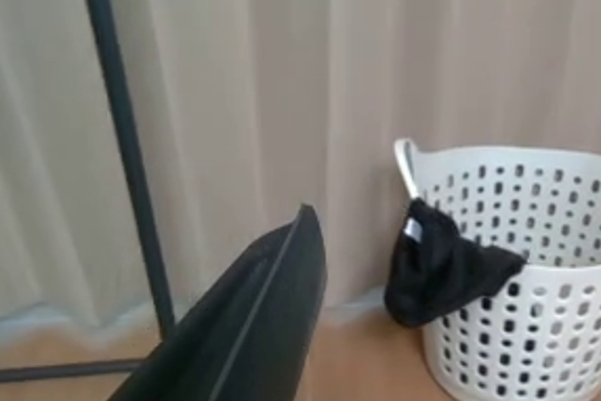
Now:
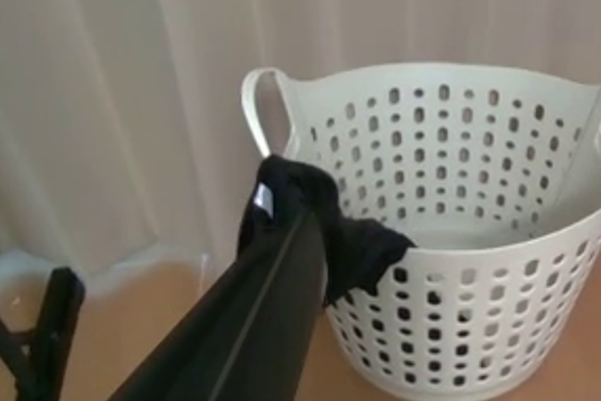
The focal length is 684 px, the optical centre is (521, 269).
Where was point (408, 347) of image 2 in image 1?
[506, 359]
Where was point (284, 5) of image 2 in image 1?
[411, 99]
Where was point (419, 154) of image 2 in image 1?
[495, 221]
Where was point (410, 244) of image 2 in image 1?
[526, 261]
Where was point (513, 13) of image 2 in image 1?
[578, 110]
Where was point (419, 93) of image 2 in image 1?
[500, 170]
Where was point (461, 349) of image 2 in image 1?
[548, 361]
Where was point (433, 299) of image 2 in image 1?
[535, 311]
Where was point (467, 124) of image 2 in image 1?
[535, 197]
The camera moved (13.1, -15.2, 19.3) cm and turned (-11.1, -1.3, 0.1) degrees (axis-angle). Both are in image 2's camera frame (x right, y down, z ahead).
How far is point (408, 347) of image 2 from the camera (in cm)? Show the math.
Match in image 1: (506, 359)
Lens distortion: small
With the camera's turn undone = (506, 359) rotated by (11.1, 1.3, -0.1) degrees = (522, 226)
Disparity in y = 226 - 347 = -121 px
Pixels from centre = 226 - 269 = -43 px
Depth = (focal length * move down - pixels from centre * move ahead) / disparity = (684 * (-15.2) - (-43) * 19.3) / (-121) = (-10396.8 - (-829.9)) / (-121) = -9566.9 / (-121) = 79.1 cm
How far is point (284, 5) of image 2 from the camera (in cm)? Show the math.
Match in image 1: (411, 99)
Lens distortion: small
With the camera's turn undone = (411, 99) rotated by (11.1, 1.3, -0.1) degrees = (419, -50)
Disparity in x = 419 - 284 = 135 px
Pixels from centre = 419 - 521 = -102 px
Depth = (focal length * move right - pixels from centre * move ahead) / disparity = (684 * 13.1 - (-102) * 19.3) / 135 = (8960.4 - (-1968.6)) / 135 = 10929 / 135 = 81.0 cm
